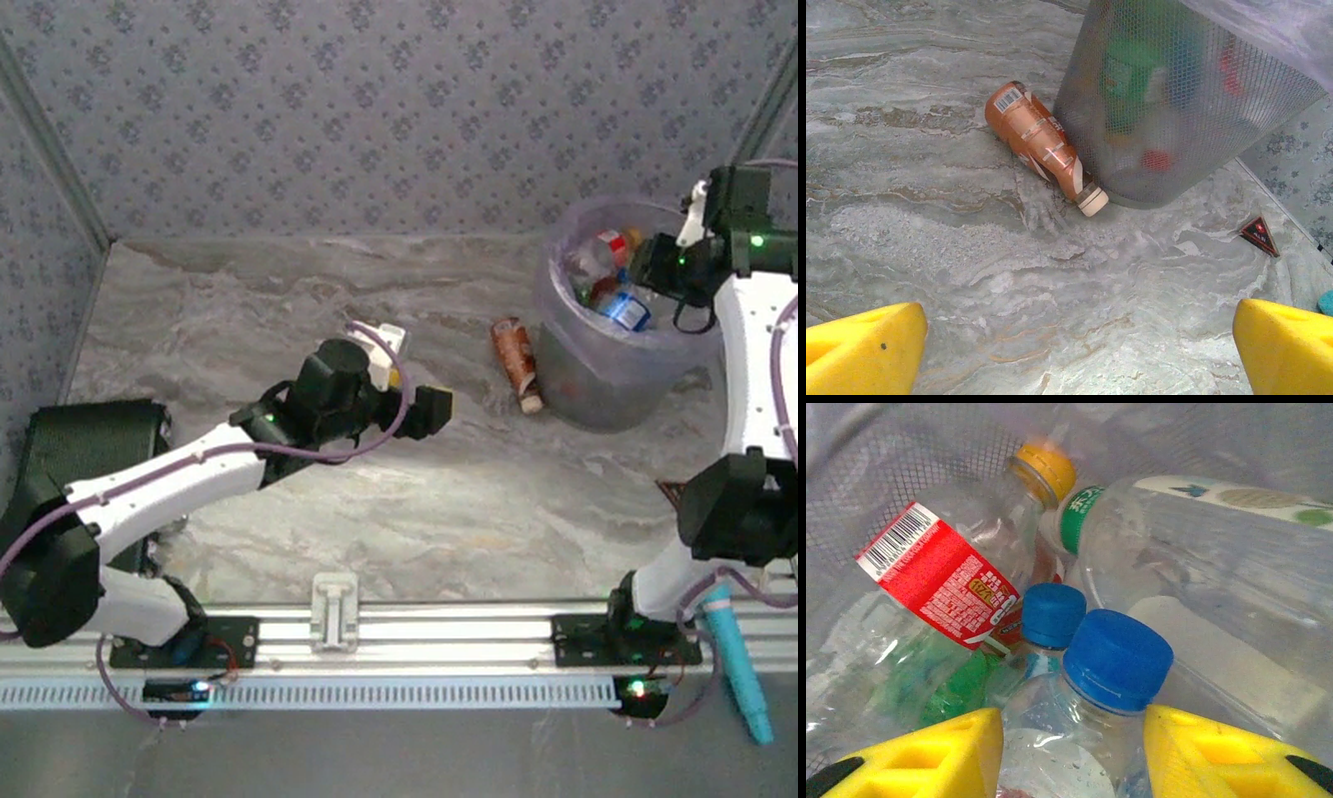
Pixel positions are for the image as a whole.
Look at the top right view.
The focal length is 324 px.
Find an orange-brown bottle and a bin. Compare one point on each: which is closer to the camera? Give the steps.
Orange-brown bottle: at (1041, 144), depth: about 33.2 cm
Bin: at (1177, 123), depth: about 28.8 cm
Depths: 28.8 < 33.2
Answer: bin
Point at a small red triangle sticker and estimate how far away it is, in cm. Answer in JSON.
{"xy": [1259, 234], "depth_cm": 45.1}
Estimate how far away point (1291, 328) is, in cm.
7.0
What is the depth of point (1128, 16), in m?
0.246
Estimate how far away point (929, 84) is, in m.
0.378
